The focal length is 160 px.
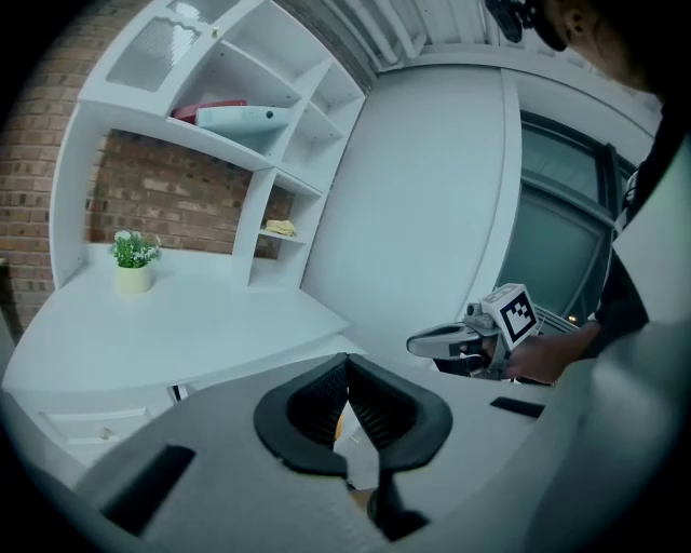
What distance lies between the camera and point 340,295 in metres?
1.092

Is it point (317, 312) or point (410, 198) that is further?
point (410, 198)

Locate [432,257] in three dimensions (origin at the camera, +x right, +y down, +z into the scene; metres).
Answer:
(0.443, -0.081, 0.773)

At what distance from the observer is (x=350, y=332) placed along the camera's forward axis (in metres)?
1.043

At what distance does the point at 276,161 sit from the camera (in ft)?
1.689

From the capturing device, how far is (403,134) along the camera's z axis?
842 mm

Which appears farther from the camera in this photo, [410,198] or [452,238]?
[410,198]

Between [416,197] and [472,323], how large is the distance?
0.810 m

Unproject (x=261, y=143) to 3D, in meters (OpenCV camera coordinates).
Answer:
(-0.379, -0.591, 0.572)

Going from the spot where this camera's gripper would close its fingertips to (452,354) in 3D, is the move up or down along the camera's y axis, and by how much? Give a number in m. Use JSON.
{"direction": "down", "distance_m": 0.059}

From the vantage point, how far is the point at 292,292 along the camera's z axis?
30.53 inches

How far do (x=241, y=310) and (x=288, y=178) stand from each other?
535mm

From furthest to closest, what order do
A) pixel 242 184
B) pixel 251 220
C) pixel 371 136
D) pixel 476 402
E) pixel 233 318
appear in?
pixel 371 136
pixel 242 184
pixel 251 220
pixel 233 318
pixel 476 402

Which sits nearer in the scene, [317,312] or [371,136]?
[317,312]

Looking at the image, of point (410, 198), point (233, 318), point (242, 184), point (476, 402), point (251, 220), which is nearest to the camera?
point (476, 402)

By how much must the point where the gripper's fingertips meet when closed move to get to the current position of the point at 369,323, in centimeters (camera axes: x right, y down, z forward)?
(13.9, 25.3, 85.6)

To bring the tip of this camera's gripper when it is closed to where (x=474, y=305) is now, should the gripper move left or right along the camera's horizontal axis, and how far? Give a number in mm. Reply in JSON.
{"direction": "right", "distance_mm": 200}

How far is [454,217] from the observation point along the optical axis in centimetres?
70.9

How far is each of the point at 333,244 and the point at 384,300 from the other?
528mm

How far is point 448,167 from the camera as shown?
0.708 meters

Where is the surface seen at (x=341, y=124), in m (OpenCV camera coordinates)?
(-0.021, -0.807, 0.701)

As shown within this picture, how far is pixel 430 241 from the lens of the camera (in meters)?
0.780

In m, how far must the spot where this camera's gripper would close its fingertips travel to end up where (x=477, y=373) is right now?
0.241

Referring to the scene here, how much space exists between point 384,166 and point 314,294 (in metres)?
1.022

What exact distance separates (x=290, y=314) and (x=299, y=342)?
0.151 metres

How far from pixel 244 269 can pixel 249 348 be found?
37.1 cm

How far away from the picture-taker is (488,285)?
605 mm
